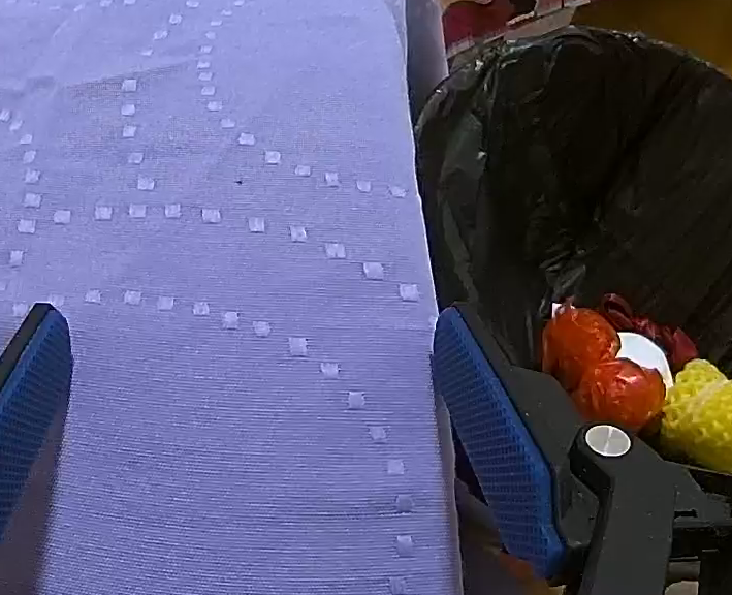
1. Distance from camera to the black-lined trash bin near (666, 211): does it exceed 200 millimeters? Write 1 for yes and 0 for no.
1
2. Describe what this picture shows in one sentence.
A gripper with blue-padded fingers is over a pale lavender cloth with a pattern of small squares, next to a bin with a black liner holding red, white and yellow items.
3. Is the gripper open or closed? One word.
Open
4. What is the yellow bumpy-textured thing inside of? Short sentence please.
It is inside the bin with the black liner.
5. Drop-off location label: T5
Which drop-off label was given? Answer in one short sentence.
The drop-off label is T5.
